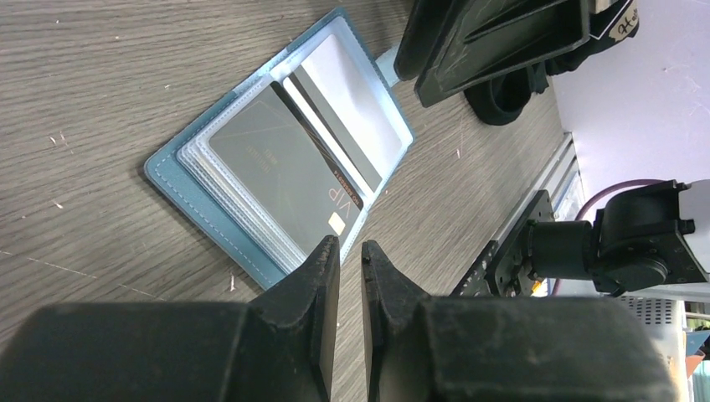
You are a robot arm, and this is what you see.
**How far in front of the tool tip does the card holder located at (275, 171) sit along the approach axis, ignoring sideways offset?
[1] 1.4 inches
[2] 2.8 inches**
[1] 1.4 inches

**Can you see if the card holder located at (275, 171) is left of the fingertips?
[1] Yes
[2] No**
[1] Yes

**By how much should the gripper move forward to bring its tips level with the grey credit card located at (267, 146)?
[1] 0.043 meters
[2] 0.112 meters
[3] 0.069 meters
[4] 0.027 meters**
[1] 0.043 meters

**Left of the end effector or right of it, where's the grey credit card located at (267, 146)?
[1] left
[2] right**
[1] left

